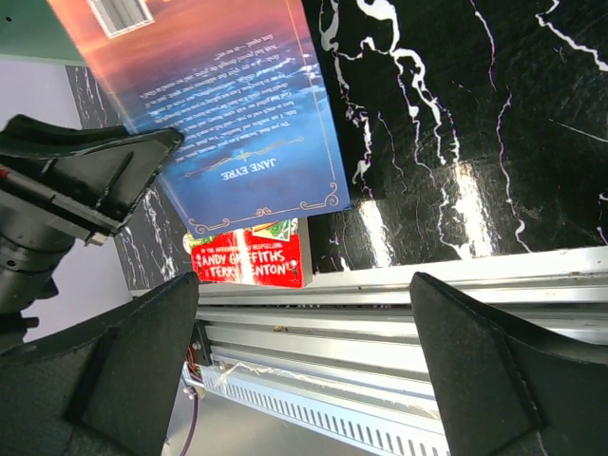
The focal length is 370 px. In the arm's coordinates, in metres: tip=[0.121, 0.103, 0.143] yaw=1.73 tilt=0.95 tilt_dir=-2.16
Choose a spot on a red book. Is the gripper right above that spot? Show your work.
Red book: pixel (269, 254)
Going straight down, the gripper lands at: (456, 220)
Error right in the picture ≈ -0.150 m
Error up in the picture ≈ -0.052 m
Picture right, in the arm's axes = (cos(yaw), sin(yaw)) = (cos(1.73), sin(1.73)) = (-0.159, 0.987)
Picture up, in the arm's axes = (-sin(yaw), cos(yaw)) = (-0.987, -0.159)
Move = error right × picture right + error up × picture up = -0.150 × (-0.159, 0.987) + (-0.052) × (-0.987, -0.159) = (0.075, -0.140) m
New position = tip + move = (0.121, 0.103) + (0.075, -0.140) = (0.196, -0.037) m
Distance to move = √(0.075² + (-0.140)²) = 0.159 m
Lined up (within 0.02 m)? 0.159 ≥ 0.02, so no
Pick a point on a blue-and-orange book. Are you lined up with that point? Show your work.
Blue-and-orange book: pixel (224, 71)
Going straight down, the gripper lands at: (456, 220)
Error right in the picture ≈ -0.134 m
Error up in the picture ≈ 0.095 m
Picture right, in the arm's axes = (cos(yaw), sin(yaw)) = (cos(1.73), sin(1.73)) = (-0.159, 0.987)
Picture up, in the arm's axes = (-sin(yaw), cos(yaw)) = (-0.987, -0.159)
Move = error right × picture right + error up × picture up = -0.134 × (-0.159, 0.987) + 0.095 × (-0.987, -0.159) = (-0.072, -0.147) m
New position = tip + move = (0.121, 0.103) + (-0.072, -0.147) = (0.049, -0.044) m
Distance to move = √((-0.072)² + (-0.147)²) = 0.164 m
Lined up (within 0.02 m)? 0.164 ≥ 0.02, so no
